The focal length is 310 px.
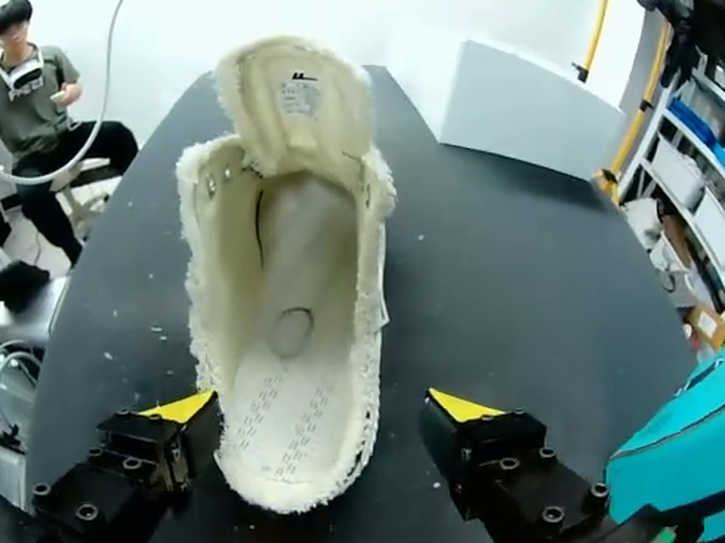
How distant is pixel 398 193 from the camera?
27.7cm

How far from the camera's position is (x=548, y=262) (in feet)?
0.825

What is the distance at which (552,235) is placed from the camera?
0.279m

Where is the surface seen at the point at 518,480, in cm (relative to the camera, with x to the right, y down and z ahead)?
(3.9, 4.8, 5.6)

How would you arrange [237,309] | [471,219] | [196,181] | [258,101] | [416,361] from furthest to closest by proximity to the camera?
[471,219] > [416,361] > [237,309] > [258,101] > [196,181]

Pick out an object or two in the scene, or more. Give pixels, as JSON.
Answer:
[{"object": "shoe", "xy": [290, 275]}, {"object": "shoebox wall", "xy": [709, 437]}]

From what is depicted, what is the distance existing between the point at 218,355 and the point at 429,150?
317 millimetres

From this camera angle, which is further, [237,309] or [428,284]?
[428,284]

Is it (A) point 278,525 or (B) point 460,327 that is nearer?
(A) point 278,525

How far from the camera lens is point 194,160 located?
0.106 meters

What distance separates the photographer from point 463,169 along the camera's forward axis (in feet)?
1.073

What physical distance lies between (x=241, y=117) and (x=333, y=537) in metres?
0.205

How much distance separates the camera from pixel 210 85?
0.452 meters

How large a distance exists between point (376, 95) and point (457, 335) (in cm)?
41.7

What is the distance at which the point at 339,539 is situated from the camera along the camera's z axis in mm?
108

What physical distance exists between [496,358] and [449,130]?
283mm

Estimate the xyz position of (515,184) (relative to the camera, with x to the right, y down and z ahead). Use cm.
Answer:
(18.3, -10.3, 33.0)

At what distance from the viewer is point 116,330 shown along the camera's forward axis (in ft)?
0.501
